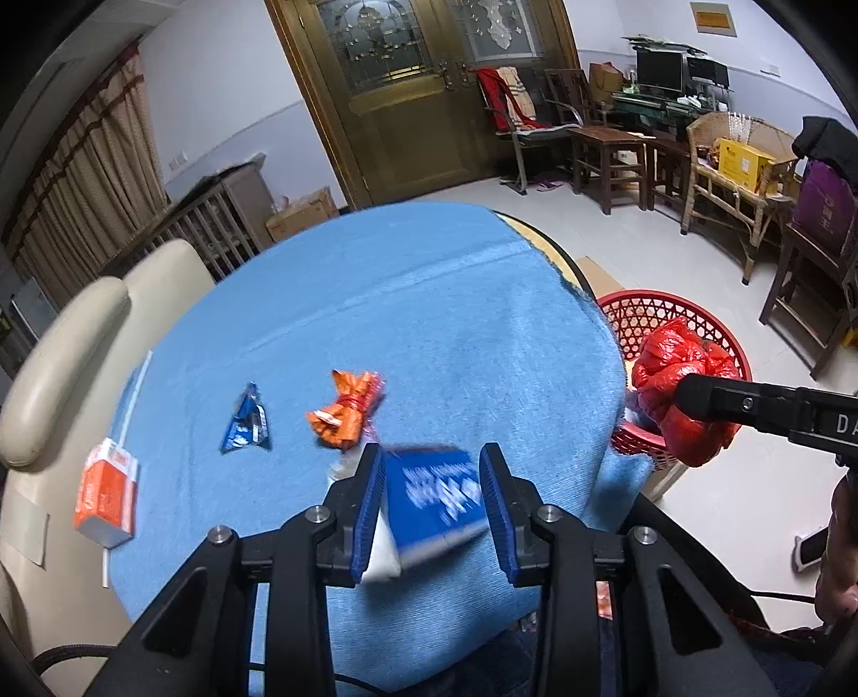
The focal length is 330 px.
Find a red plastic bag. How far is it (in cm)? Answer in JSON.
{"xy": [674, 351], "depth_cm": 13.2}
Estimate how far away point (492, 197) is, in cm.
205.7
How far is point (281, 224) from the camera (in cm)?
192.0
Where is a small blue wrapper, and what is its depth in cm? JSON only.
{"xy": [248, 427], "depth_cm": 30.7}
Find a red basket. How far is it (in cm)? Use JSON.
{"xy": [633, 313], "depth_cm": 38.0}
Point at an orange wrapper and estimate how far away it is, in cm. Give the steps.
Pixel: (338, 424)
Endpoints: (324, 442), (362, 374)
Size in pixels = √((362 - 324)² + (442 - 374)²) = 78 px
Actual size ≈ 6.8 cm
Depth = focal length × actual size / size in pixels = 330 × 6.8 / 78 = 28.8 cm
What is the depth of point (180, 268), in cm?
71.9
